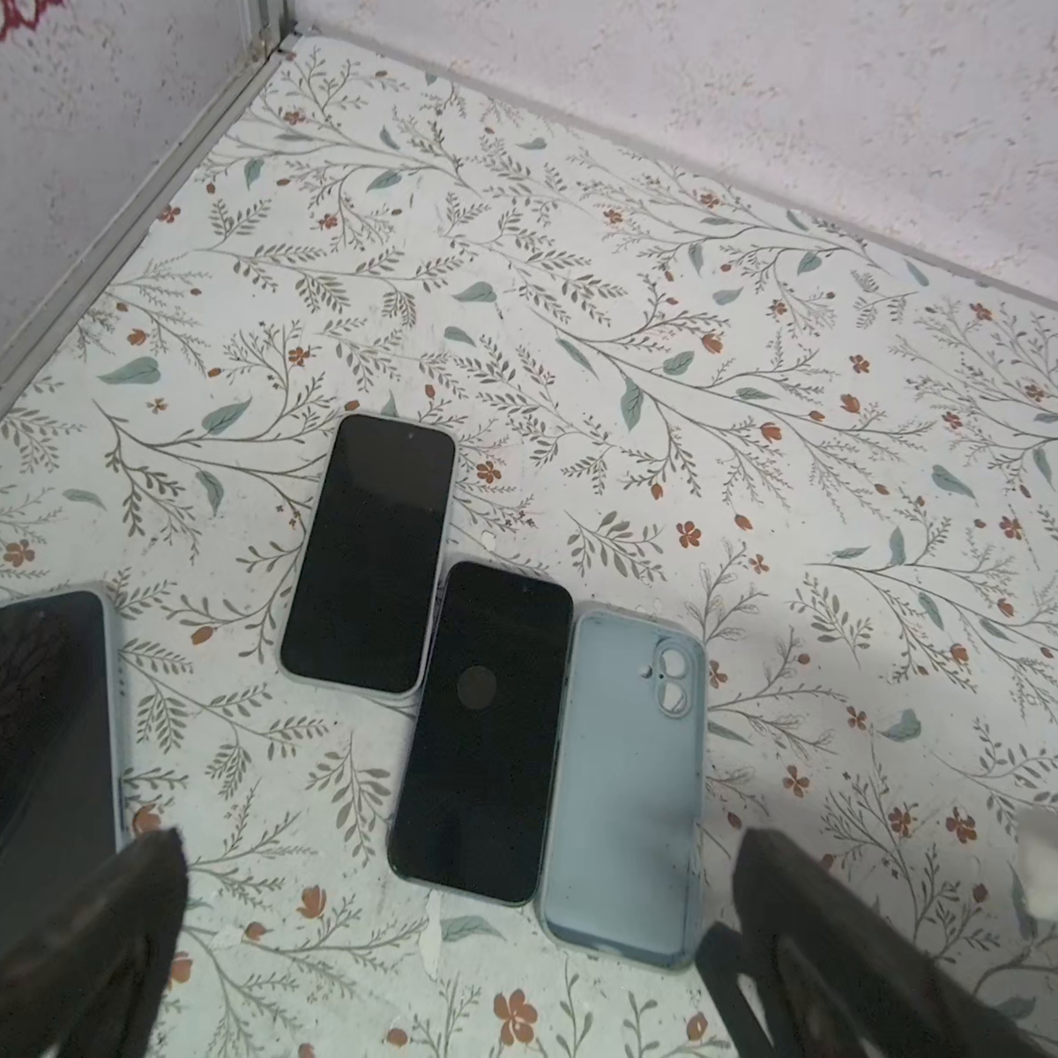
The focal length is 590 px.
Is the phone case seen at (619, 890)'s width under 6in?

yep

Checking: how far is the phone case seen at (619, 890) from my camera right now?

approximately 11.0in

